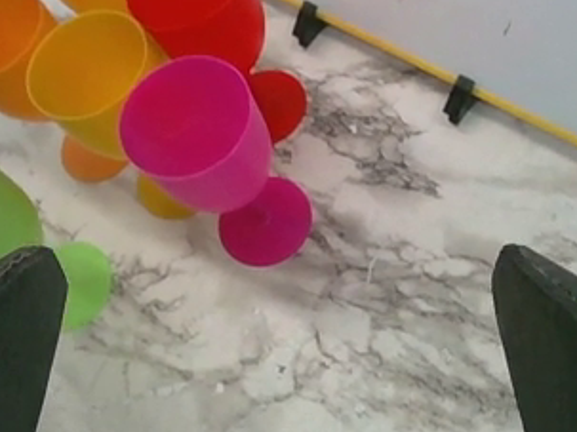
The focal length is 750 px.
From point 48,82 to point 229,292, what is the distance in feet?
0.654

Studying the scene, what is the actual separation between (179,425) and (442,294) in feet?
0.678

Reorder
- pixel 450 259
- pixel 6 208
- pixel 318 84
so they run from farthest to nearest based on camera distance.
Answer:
pixel 318 84 > pixel 450 259 > pixel 6 208

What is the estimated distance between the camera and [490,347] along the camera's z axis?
501 millimetres

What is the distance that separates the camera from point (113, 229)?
2.026 ft

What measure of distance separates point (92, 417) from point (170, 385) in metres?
0.063

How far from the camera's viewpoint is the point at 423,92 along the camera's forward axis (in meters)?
0.591

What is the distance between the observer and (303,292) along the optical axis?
1.809 ft

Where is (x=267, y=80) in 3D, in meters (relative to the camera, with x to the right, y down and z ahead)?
(-0.018, -0.116, 0.632)

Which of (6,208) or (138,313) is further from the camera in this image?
(138,313)

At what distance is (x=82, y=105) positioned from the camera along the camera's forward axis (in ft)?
1.737

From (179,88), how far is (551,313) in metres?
0.381

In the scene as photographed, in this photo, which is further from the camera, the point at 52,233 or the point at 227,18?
the point at 52,233

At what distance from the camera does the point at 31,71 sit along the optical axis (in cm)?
48.2

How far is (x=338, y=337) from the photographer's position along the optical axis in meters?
0.532

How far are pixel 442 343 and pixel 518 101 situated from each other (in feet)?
0.591

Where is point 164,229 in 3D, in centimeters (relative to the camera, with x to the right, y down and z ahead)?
(-9.9, 1.0, 60.5)

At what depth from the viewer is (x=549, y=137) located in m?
0.549

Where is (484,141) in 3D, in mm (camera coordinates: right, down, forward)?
(149, -57, 561)

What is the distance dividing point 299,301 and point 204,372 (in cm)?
8.5

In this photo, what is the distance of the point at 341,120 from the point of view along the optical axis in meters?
0.600

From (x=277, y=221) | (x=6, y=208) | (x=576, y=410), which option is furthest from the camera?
(x=277, y=221)

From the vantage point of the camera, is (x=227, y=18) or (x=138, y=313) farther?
(x=138, y=313)
